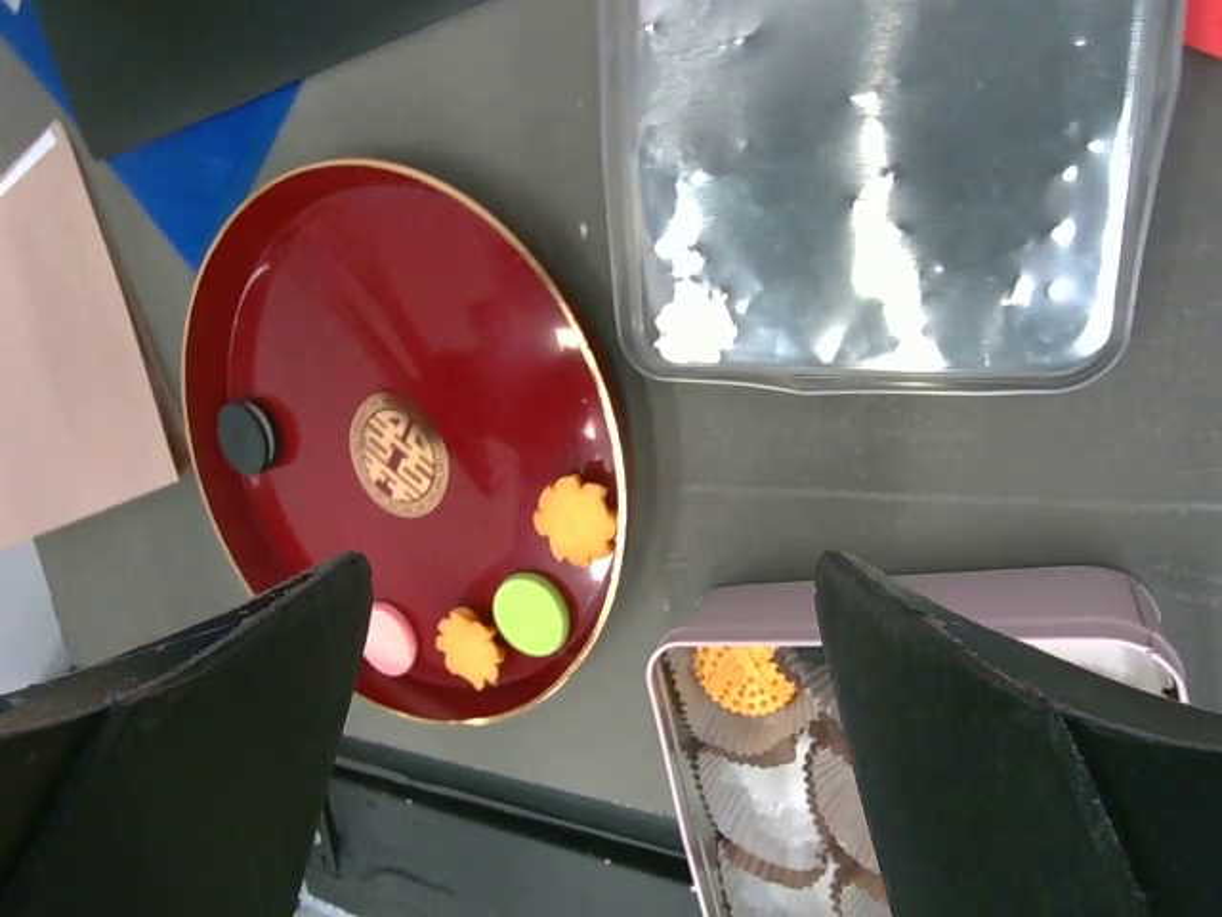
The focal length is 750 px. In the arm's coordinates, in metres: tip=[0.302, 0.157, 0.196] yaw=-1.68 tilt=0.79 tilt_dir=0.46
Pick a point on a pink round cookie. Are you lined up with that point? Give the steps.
Pink round cookie: at (392, 639)
Where the gripper would land if lowered straight down: (809, 423)
Error right in the image: about -0.234 m
Error up in the image: about -0.152 m
Image right, in the arm's axes = (cos(yaw), sin(yaw)) = (cos(-1.68), sin(-1.68)) = (-0.109, -0.994)
Image up, in the arm's axes = (-sin(yaw), cos(yaw)) = (0.994, -0.109)
Move = error right * image right + error up * image up = -0.234 * (-0.109, -0.994) + (-0.152) * (0.994, -0.109) = (-0.126, 0.249) m
Goal = tip + move = (0.302, 0.157) + (-0.126, 0.249) = (0.176, 0.406) m
Distance to move = sqrt((-0.126)^2 + 0.249^2) = 0.279 m
Lined up (within 0.02 m)? 0.279 >= 0.02, so no
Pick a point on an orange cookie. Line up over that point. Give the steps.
Orange cookie: at (575, 516)
Where the gripper would land if lowered straight down: (809, 423)
Error right in the image: about -0.101 m
Error up in the image: about -0.051 m
Image right, in the arm's axes = (cos(yaw), sin(yaw)) = (cos(-1.68), sin(-1.68)) = (-0.109, -0.994)
Image up, in the arm's axes = (-sin(yaw), cos(yaw)) = (0.994, -0.109)
Move = error right * image right + error up * image up = -0.101 * (-0.109, -0.994) + (-0.051) * (0.994, -0.109) = (-0.040, 0.106) m
Goal = tip + move = (0.302, 0.157) + (-0.040, 0.106) = (0.262, 0.263) m
Distance to move = sqrt((-0.040)^2 + 0.106^2) = 0.113 m
Lined up before moving (within 0.02 m)? 0.113 >= 0.02, so no
